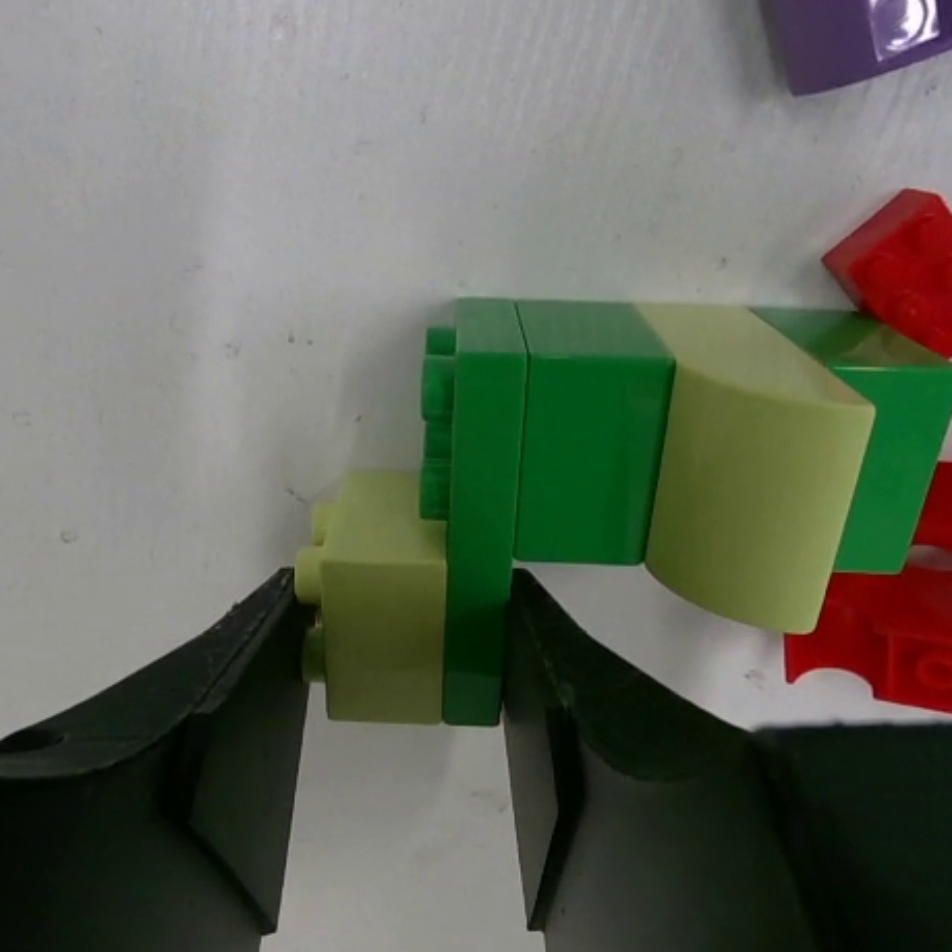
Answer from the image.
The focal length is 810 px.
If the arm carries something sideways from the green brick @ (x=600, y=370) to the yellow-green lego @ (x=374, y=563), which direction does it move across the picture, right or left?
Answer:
left
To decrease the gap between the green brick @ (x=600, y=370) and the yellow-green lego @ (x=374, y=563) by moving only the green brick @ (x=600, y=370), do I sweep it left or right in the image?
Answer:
left
